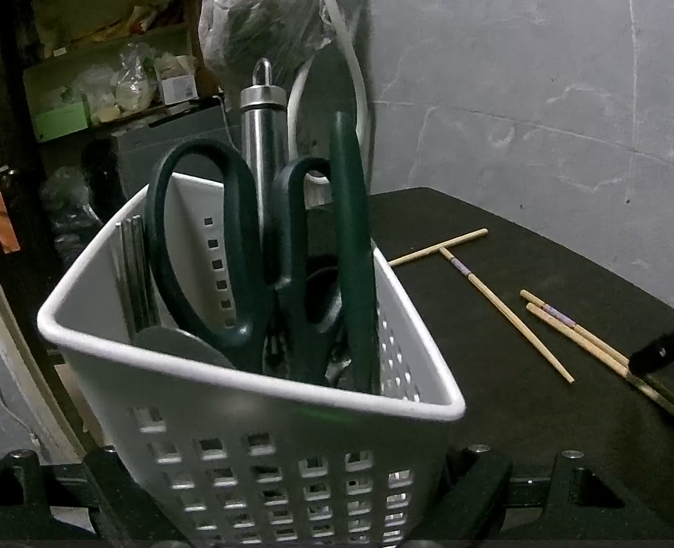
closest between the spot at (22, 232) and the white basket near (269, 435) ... white basket near (269, 435)
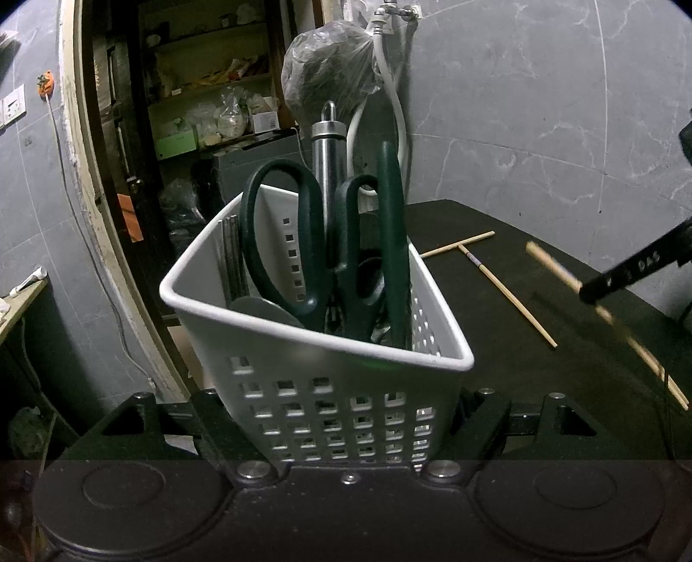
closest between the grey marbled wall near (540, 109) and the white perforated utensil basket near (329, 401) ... white perforated utensil basket
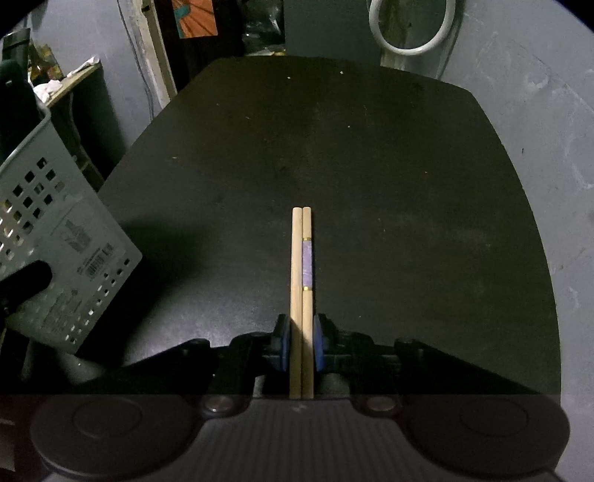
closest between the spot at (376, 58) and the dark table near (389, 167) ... dark table near (389, 167)
